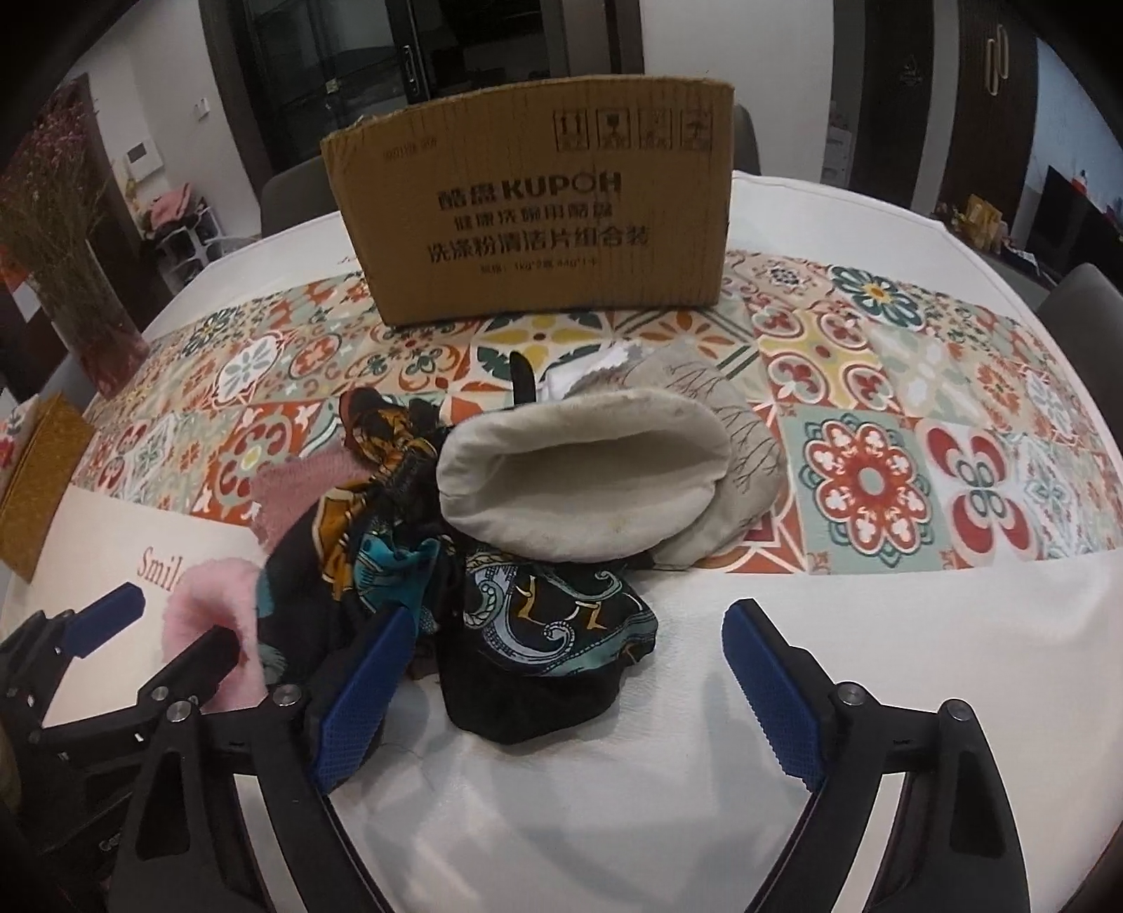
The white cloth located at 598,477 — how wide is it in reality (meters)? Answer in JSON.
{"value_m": 0.052}
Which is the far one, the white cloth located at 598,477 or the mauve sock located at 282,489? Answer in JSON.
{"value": "mauve sock"}
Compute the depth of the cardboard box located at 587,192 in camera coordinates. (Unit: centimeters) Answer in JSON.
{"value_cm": 19.5}
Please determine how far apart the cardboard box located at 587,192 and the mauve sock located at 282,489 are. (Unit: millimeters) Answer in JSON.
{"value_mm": 216}
